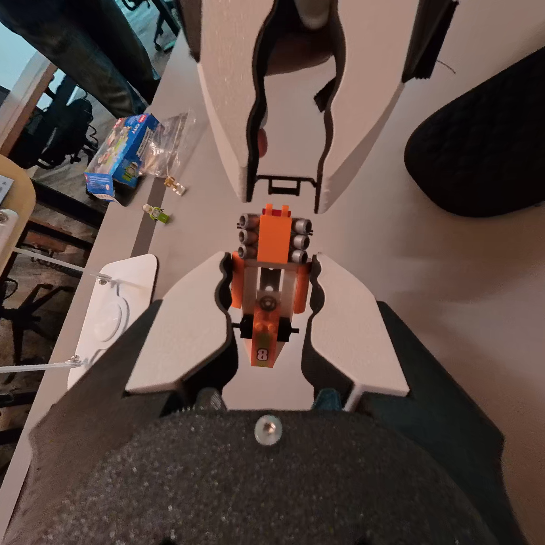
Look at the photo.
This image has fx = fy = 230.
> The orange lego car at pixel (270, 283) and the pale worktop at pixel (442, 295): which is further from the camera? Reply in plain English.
the pale worktop
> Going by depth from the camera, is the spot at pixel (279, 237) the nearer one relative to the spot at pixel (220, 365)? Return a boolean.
false
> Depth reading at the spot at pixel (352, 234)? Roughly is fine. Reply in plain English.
10 inches.
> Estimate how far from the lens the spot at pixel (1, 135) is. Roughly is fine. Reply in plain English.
Close to 47 inches.
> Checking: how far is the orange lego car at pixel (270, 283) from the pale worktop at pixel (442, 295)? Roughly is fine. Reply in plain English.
roughly 6 inches
